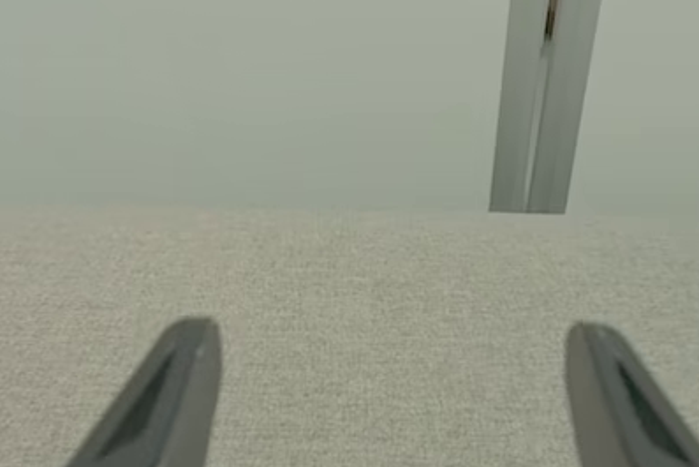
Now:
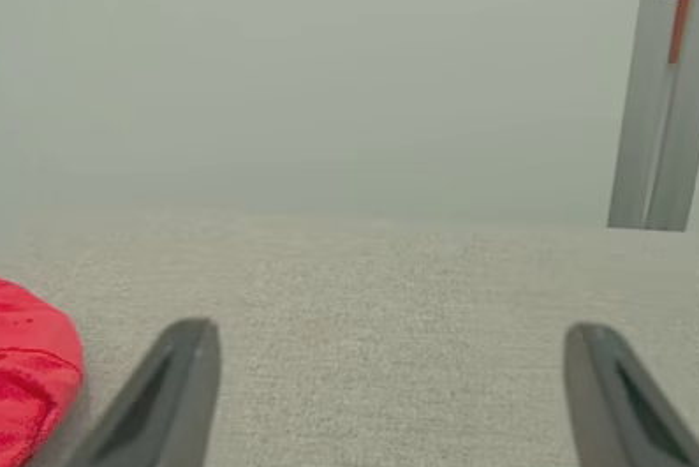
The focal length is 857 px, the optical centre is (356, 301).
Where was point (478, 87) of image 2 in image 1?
[353, 69]
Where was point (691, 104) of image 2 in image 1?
[565, 85]
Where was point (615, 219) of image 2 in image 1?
[496, 203]
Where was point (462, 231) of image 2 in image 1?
[328, 220]
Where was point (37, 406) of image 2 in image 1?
out of view
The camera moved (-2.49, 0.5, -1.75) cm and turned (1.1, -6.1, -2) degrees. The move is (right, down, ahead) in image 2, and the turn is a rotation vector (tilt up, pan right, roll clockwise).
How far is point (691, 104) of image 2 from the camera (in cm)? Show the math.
Match in image 1: (565, 85)
Lens distortion: small
Without the rotation = (565, 85) rotated by (-1.1, 6.1, 2) degrees = (671, 105)
Disparity in x = 671 - 691 = -20 px
Pixels from centre = 671 - 356 = 315 px
Depth = (focal length * move right - pixels from centre * move ahead) / disparity = (857 * (-2.49) - 315 * (-1.75)) / (-20) = (-2133.93 - (-551.25)) / (-20) = -1582.68 / (-20) = 79.1 cm
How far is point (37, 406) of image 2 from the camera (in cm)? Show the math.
Match in image 1: out of view, so can't triangulate
Depth ≈ 30.7 cm
